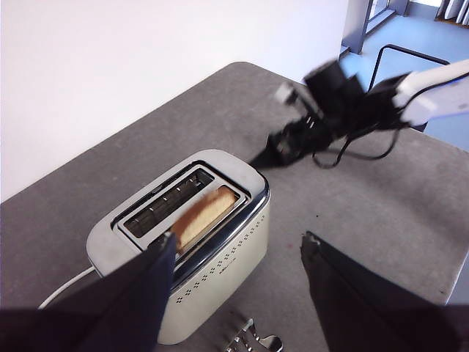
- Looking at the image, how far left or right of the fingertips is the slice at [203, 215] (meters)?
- Roughly 0.048 m to the left.
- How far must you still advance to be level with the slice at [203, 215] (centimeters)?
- The slice at [203, 215]: 27.3 cm.
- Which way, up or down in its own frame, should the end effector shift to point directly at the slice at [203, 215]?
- The gripper should go down.
